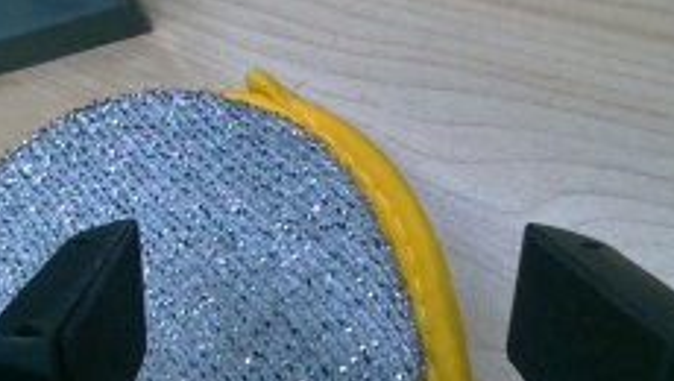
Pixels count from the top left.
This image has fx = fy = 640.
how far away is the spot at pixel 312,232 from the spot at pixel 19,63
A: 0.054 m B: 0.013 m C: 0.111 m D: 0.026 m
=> C: 0.111 m
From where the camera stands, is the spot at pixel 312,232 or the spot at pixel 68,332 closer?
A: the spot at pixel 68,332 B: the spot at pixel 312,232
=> A: the spot at pixel 68,332
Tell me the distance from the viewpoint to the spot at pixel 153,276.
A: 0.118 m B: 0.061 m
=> A: 0.118 m
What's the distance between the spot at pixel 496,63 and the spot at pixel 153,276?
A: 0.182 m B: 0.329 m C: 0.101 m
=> C: 0.101 m
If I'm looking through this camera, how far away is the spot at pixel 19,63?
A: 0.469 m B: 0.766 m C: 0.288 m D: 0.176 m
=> D: 0.176 m
